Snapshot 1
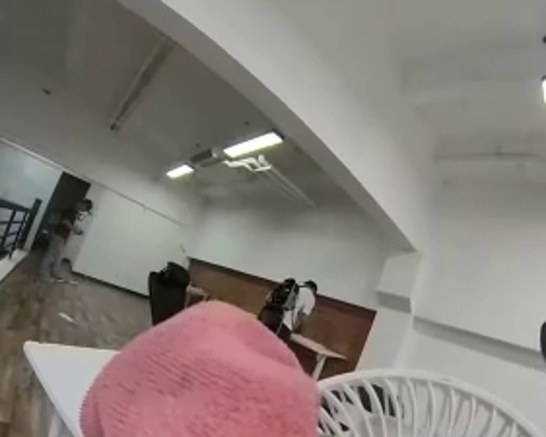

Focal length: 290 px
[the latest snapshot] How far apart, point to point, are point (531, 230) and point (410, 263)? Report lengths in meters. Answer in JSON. {"value_m": 1.23}
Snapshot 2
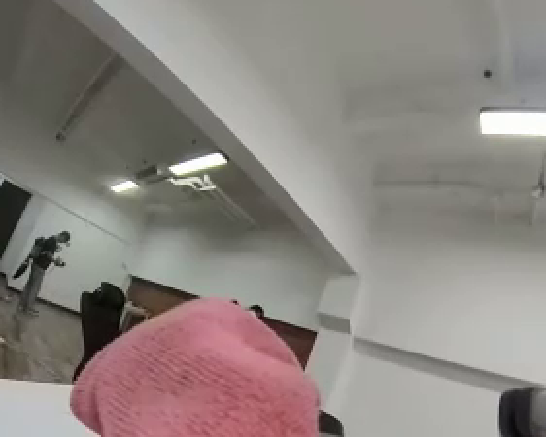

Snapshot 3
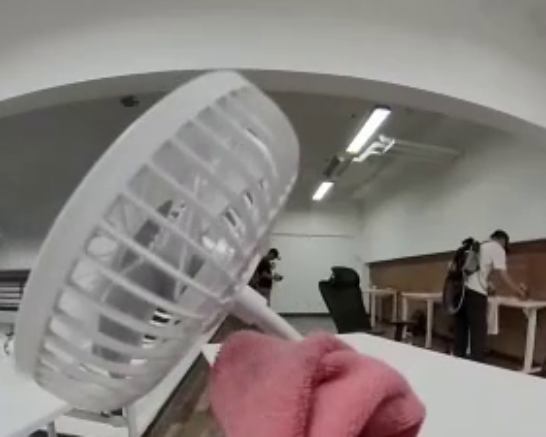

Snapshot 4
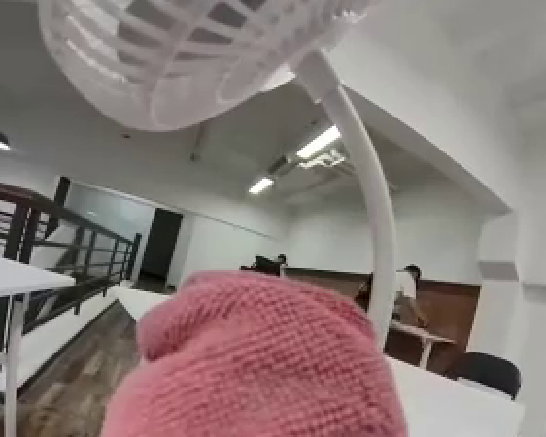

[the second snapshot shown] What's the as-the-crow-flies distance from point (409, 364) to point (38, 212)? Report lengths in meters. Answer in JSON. {"value_m": 6.96}
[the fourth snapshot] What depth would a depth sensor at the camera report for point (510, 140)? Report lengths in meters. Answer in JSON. {"value_m": 2.43}
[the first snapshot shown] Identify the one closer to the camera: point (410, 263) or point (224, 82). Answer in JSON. {"value": "point (410, 263)"}
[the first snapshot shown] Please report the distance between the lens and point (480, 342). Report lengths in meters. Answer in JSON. {"value_m": 2.20}
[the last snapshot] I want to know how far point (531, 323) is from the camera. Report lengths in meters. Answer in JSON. {"value_m": 1.99}
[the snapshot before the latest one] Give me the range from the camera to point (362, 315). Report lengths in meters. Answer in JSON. {"value_m": 2.03}
